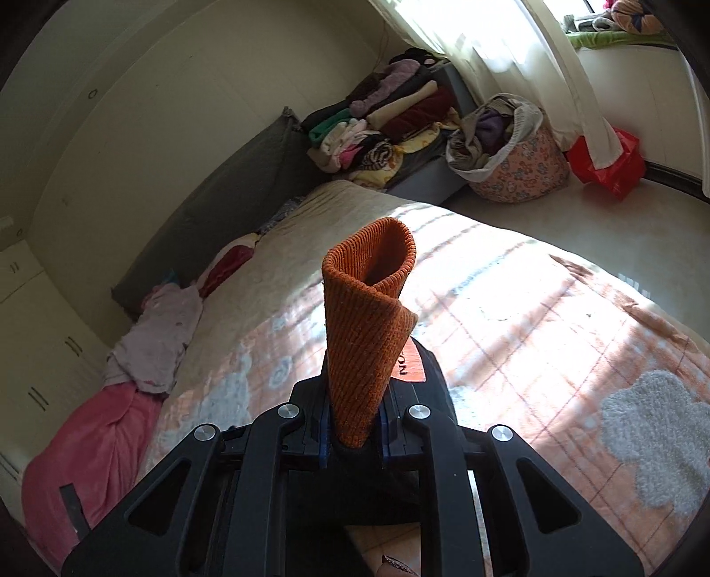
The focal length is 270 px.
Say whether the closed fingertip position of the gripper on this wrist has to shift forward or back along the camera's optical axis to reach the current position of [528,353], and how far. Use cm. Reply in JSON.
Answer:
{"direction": "forward", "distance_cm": 7.7}

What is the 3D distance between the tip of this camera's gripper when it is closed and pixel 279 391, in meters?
0.322

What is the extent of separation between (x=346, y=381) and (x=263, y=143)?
2061 mm

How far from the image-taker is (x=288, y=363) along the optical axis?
447 mm

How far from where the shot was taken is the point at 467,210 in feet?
4.370

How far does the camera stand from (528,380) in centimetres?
19.0

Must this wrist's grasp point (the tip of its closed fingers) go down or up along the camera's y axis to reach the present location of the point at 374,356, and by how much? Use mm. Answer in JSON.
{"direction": "up", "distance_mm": 20}

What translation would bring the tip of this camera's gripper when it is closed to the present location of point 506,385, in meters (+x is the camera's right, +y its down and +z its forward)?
(0.133, 0.046, 0.073)

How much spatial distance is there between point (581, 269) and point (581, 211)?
995mm

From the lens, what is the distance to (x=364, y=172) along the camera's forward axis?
54.11 inches

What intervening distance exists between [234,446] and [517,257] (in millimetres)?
345

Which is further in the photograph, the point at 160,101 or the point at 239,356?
the point at 160,101

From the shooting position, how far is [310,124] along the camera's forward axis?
142.0 cm

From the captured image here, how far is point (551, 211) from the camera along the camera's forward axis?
3.062ft

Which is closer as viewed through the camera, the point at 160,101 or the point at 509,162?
the point at 509,162

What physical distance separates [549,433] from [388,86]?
1720 mm

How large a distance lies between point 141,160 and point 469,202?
2518 millimetres

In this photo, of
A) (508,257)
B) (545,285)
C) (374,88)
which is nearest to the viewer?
(545,285)

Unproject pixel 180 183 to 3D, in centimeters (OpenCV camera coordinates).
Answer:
(-140.7, -87.9, 178.0)

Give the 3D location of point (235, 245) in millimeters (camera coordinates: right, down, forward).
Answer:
(-693, -270, 1490)

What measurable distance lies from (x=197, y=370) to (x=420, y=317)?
2.391 ft

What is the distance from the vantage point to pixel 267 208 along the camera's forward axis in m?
1.829

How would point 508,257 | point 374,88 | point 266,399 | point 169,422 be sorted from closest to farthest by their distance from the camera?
point 508,257
point 266,399
point 169,422
point 374,88

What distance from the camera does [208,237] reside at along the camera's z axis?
1.812m

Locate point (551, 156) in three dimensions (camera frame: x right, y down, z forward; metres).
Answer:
(0.895, -0.606, 0.877)

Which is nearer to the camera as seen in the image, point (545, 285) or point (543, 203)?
point (545, 285)

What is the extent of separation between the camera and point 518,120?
84.6 cm
